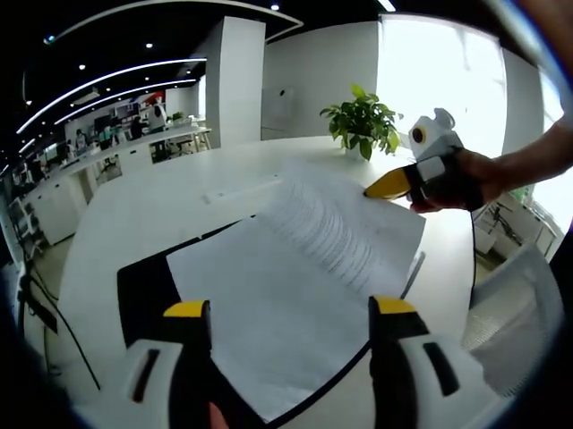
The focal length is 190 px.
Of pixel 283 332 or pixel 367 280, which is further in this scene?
pixel 367 280

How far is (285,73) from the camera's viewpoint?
2.756m

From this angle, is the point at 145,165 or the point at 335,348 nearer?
the point at 335,348

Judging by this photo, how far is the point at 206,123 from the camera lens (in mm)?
2657

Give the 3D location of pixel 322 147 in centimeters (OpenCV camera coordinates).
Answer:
(20.0, -39.8, 105.7)

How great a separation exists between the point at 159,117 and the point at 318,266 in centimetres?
464.4

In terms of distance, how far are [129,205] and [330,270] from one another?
57.3 cm

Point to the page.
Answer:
(349,224)

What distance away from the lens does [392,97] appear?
1837 mm

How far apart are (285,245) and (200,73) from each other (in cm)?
731.4

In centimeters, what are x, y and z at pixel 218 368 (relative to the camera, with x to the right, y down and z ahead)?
(-7.5, 16.4, 13.9)

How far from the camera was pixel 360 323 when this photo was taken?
0.189m

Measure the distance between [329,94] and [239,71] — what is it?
139.3cm

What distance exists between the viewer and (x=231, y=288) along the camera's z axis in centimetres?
23.6

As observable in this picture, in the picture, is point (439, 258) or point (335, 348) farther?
point (439, 258)

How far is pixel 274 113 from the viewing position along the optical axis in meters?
3.178

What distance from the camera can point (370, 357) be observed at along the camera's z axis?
154 millimetres

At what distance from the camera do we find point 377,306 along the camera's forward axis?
0.091 m
